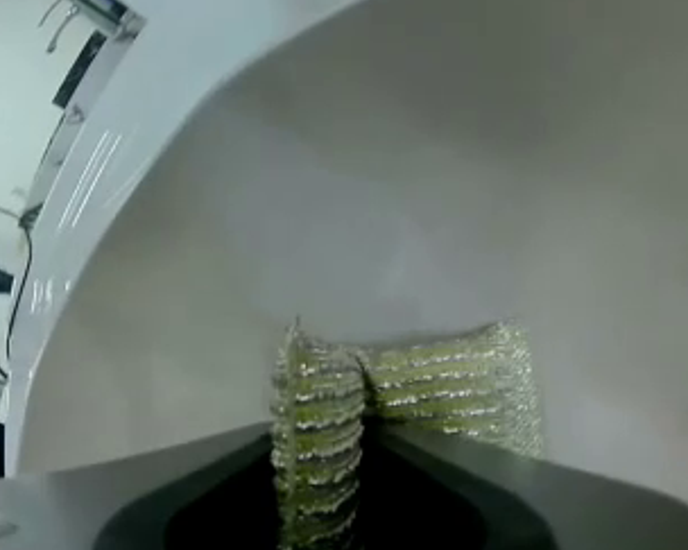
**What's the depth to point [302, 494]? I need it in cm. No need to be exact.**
8 cm

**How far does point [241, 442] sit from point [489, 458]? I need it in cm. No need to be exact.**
6 cm

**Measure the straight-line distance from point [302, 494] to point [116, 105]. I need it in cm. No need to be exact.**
27 cm

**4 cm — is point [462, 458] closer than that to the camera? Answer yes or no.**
No

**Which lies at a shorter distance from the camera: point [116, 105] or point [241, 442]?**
Point [241, 442]

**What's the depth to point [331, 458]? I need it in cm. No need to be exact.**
9 cm

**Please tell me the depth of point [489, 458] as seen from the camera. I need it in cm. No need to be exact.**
8 cm

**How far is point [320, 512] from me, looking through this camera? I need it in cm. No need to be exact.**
8 cm

